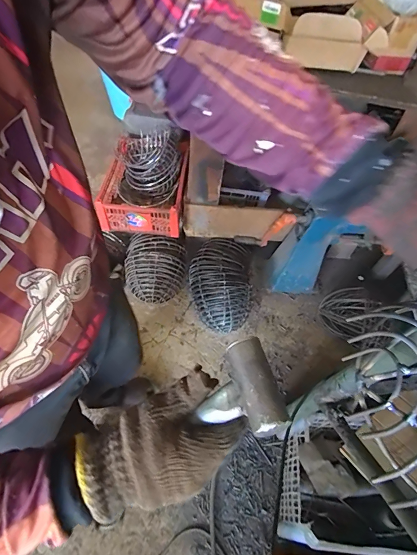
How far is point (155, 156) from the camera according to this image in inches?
53.88

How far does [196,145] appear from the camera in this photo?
118.8 centimetres

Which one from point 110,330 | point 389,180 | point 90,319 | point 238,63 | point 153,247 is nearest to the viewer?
point 389,180

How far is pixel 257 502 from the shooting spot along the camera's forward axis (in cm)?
102.2

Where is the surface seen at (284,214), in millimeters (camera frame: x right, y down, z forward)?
(271, -225, 1203)

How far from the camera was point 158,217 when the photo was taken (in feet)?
4.28

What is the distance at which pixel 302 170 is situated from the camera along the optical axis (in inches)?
10.71

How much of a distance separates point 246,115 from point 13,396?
326mm

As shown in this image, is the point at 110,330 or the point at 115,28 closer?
the point at 115,28

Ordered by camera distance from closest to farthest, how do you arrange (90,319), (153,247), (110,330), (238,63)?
1. (238,63)
2. (90,319)
3. (110,330)
4. (153,247)

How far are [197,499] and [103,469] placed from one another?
898 mm

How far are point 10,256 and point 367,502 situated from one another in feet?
3.60

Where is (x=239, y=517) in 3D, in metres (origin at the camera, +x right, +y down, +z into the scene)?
(0.091, 0.710, 1.002)

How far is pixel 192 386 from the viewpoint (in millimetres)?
300

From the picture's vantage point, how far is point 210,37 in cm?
26.2

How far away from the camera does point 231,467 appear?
42.18 inches

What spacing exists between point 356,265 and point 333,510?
0.97 meters

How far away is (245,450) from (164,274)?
0.68m

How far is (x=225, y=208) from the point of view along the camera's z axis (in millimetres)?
1368

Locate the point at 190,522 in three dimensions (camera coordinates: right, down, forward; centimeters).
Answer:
(-5.3, 70.9, 98.0)

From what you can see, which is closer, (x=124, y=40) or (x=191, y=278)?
(x=124, y=40)

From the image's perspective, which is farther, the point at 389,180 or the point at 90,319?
the point at 90,319

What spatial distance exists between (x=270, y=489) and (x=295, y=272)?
77.8cm
